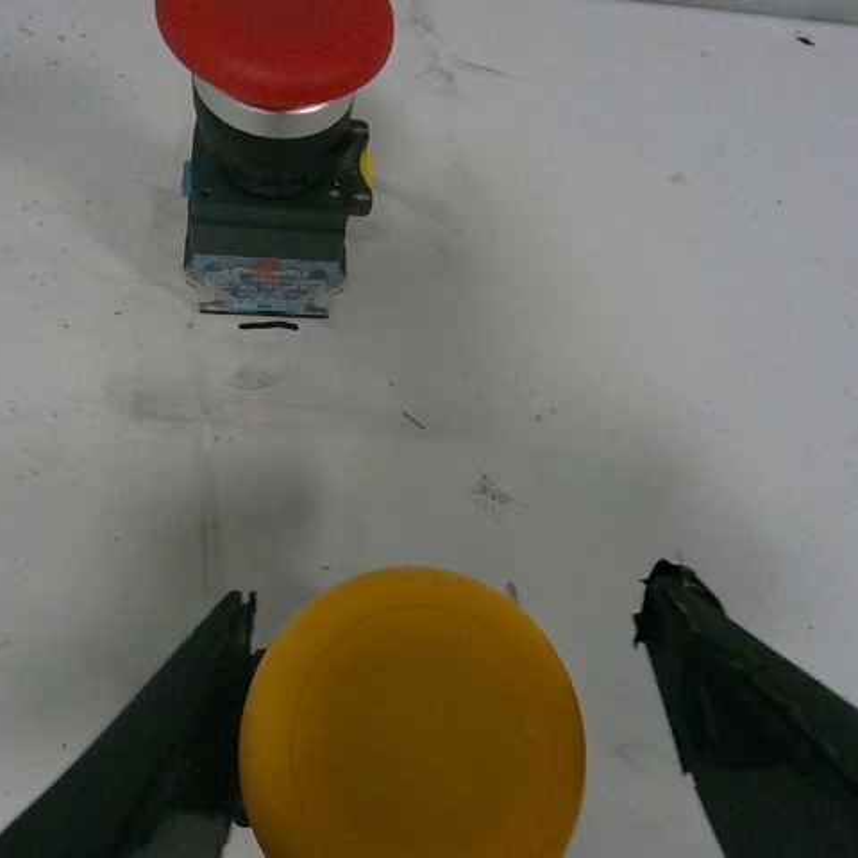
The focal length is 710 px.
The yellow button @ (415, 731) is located 3 cm from the end effector's fingertips.
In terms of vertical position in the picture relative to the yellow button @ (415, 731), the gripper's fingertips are further up.
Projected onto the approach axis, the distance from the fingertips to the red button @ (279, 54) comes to 5 cm.
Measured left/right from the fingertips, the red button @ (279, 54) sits 2 cm left.
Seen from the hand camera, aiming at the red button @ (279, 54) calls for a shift up.
